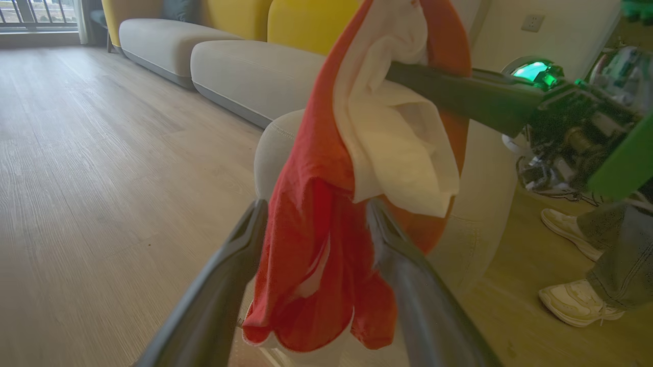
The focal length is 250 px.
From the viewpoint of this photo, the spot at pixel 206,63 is 1391 mm away.
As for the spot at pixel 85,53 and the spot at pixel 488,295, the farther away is the spot at pixel 85,53.
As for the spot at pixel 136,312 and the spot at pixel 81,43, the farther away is the spot at pixel 81,43.
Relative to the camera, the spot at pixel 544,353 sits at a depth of 554 mm.
